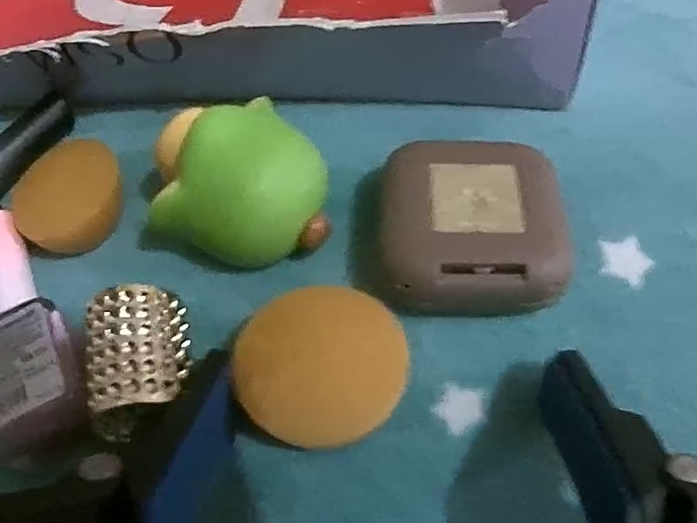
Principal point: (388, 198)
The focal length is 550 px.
What is the position of the tan disc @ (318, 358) in cm, measured from the camera along the axes x forward, y right, z up?
[10.9, -1.5, -2.9]
Give three numbers, x, y, z, in cm: the position of the gold studded cylinder relative to the camera, with axes x forward, y right, z up.
[10.4, -5.3, -2.5]
Provide the 3D position vector of the green frog toy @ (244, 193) in the camera's frame, axes x forward, y right, z up, in cm.
[12.4, -3.4, 0.6]
